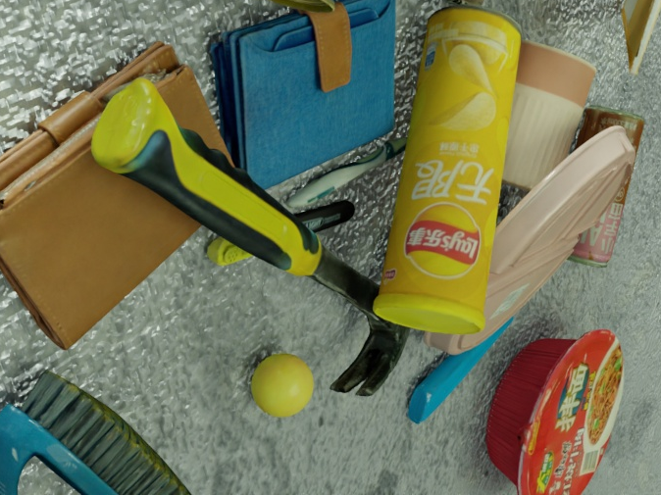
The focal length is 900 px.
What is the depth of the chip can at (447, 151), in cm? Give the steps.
Edges: (468, 7), (426, 331)
Physical size across the line of sight ≈ 21.8 cm
Size in pixels = √((468 - 426)² + (331 - 7)²) = 327 px
Depth = focal length × physical size / size in pixels = 900 × 21.8 / 327 = 60.0 cm
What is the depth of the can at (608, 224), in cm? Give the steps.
Edges: (616, 110), (579, 263)
Physical size across the line of sight ≈ 14.9 cm
Size in pixels = √((616 - 579)² + (263 - 110)²) = 157 px
Depth = focal length × physical size / size in pixels = 900 × 14.9 / 157 = 85.4 cm
